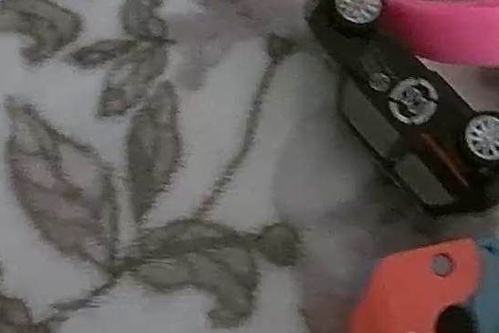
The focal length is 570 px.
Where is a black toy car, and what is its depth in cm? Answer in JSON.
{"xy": [452, 155], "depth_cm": 12.2}
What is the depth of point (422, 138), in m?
0.124
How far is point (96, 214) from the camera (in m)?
0.146
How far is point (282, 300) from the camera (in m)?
0.144
